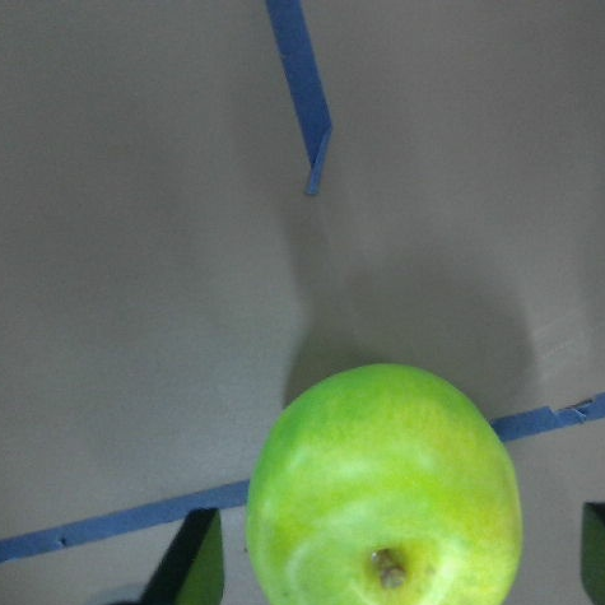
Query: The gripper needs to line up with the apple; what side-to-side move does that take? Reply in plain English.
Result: Just about 0.4 cm left.
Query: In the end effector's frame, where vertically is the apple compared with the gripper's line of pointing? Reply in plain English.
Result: Shift 1.1 cm up to line up.
